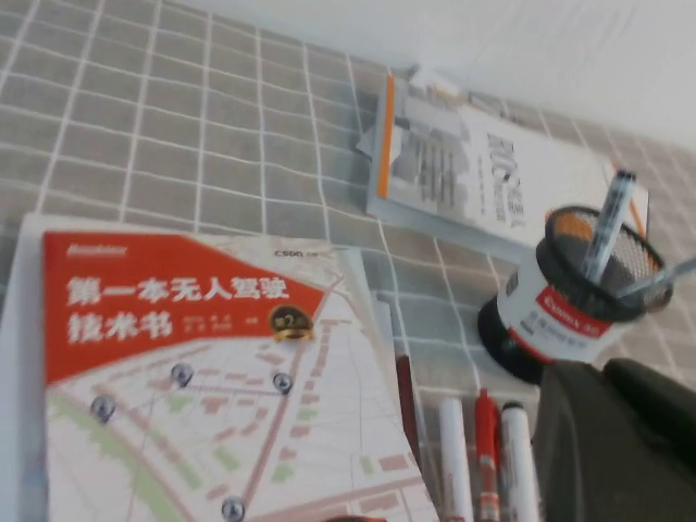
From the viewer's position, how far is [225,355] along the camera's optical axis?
349 mm

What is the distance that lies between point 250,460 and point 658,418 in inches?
9.87

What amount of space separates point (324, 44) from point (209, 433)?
502 mm

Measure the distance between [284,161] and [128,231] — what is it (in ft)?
0.59

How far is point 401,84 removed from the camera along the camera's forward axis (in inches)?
25.22

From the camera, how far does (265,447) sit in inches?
12.64

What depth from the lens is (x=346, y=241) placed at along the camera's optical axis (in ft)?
1.62

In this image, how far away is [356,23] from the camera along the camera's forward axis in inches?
27.25

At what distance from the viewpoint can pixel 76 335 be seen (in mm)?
330

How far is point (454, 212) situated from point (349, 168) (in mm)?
99

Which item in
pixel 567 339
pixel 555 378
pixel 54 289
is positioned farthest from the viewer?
pixel 567 339

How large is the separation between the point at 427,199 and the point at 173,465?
0.31 meters

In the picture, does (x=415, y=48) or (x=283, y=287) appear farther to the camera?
(x=415, y=48)

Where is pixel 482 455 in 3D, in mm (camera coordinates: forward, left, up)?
(396, -84, -111)

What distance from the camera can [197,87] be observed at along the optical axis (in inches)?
22.30

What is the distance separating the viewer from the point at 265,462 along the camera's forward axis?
31.6cm

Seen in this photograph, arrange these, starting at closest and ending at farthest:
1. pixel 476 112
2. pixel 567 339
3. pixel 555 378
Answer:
pixel 555 378 < pixel 567 339 < pixel 476 112

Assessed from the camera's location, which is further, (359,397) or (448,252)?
(448,252)

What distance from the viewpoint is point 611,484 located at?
0.234ft

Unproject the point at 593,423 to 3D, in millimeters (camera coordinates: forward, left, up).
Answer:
(89, -34, -21)

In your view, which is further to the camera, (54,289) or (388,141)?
(388,141)

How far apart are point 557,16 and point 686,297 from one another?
1.063ft

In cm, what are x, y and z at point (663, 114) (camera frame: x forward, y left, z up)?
(80.7, -39.2, 18.9)
